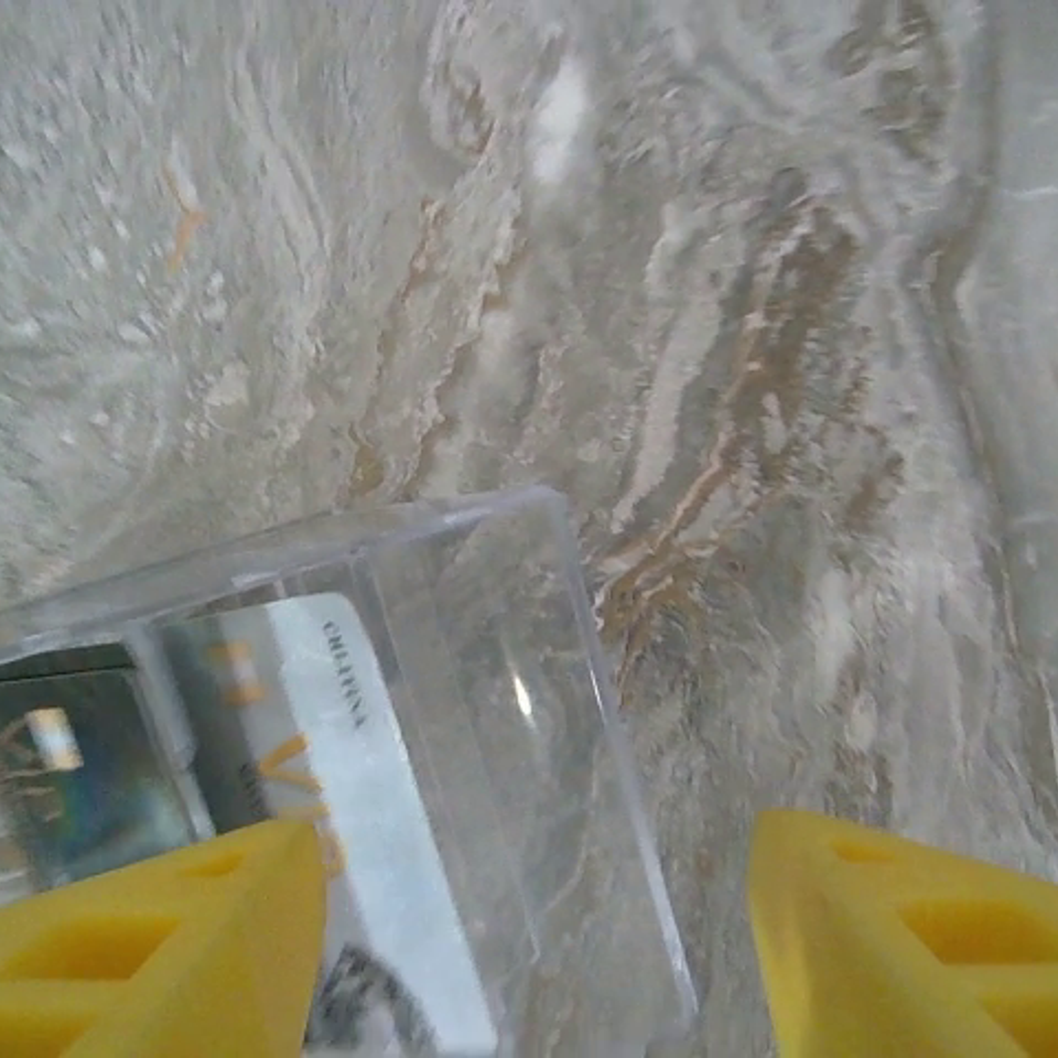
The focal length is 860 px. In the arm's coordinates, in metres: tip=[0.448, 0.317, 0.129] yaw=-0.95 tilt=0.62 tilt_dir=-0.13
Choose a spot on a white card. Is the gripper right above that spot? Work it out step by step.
White card: at (373, 818)
Spot straight below the gripper: (398, 753)
Offset right in the picture ~ -0.003 m
Offset up in the picture ~ -0.011 m
Picture right, in the arm's axes = (cos(yaw), sin(yaw)) = (cos(-0.95), sin(-0.95)) = (0.582, -0.813)
Picture up, in the arm's axes = (-sin(yaw), cos(yaw)) = (0.813, 0.582)
Move = offset right * picture right + offset up * picture up = -0.003 * (0.582, -0.813) + (-0.011) * (0.813, 0.582) = (-0.011, -0.004) m
New position = tip + move = (0.448, 0.317) + (-0.011, -0.004) = (0.437, 0.313) m
Length of the move = sqrt((-0.011)**2 + (-0.004)**2) = 0.012 m
Lined up (within 0.02 m)? 0.012 < 0.02, so yes
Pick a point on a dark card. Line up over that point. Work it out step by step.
Dark card: at (65, 772)
Spot straight below the gripper: (398, 753)
Offset right in the picture ~ -0.049 m
Offset up in the picture ~ -0.003 m
Picture right, in the arm's axes = (cos(yaw), sin(yaw)) = (cos(-0.95), sin(-0.95)) = (0.582, -0.813)
Picture up, in the arm's axes = (-sin(yaw), cos(yaw)) = (0.813, 0.582)
Move = offset right * picture right + offset up * picture up = -0.049 * (0.582, -0.813) + (-0.003) * (0.813, 0.582) = (-0.031, 0.038) m
New position = tip + move = (0.448, 0.317) + (-0.031, 0.038) = (0.417, 0.355) m
Length of the move = sqrt((-0.031)**2 + 0.038**2) = 0.049 m
Lined up before the move (within 0.02 m)? 0.049 >= 0.02, so no
